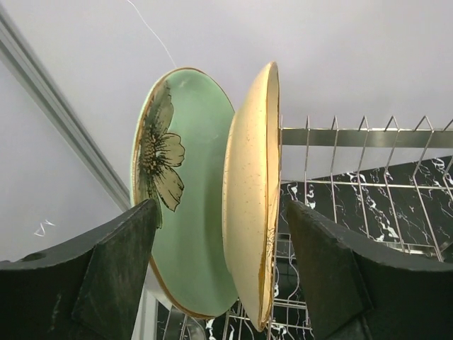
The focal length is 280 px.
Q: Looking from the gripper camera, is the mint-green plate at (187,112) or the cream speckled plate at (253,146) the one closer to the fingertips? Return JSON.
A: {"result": "cream speckled plate"}
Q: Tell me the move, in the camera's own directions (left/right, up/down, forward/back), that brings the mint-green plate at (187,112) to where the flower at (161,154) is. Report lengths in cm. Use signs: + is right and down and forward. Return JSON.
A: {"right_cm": -1.4, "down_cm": 3.5, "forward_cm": -3.3}
